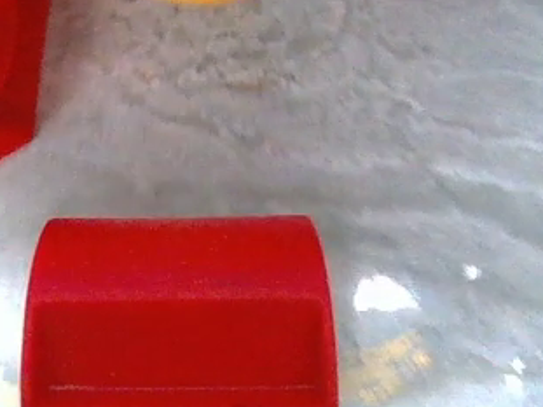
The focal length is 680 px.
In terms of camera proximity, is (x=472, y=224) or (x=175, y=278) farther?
(x=472, y=224)

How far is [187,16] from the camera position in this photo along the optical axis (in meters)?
0.104

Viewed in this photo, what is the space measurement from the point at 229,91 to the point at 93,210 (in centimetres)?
2.9

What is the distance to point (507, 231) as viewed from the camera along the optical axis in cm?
11.6

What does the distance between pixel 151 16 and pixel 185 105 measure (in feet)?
0.047

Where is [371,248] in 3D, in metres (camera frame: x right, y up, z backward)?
(0.016, -0.008, -0.115)

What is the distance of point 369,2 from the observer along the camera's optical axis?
10.6 cm

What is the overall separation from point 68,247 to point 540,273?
0.269ft

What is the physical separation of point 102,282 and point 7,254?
0.053 metres

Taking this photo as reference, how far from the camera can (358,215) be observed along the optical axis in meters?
0.113

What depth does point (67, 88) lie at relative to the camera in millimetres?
104

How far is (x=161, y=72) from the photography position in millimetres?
105

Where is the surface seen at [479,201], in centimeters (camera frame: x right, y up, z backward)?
(3.3, 0.0, -11.5)

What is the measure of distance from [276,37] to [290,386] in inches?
2.31

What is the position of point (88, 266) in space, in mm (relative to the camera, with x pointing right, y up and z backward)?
(-18, -6, -66)

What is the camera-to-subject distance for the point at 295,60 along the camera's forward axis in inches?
4.20

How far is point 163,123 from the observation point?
0.351ft

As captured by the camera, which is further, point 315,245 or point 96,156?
point 96,156

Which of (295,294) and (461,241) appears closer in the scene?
(295,294)

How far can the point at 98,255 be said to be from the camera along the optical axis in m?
0.067
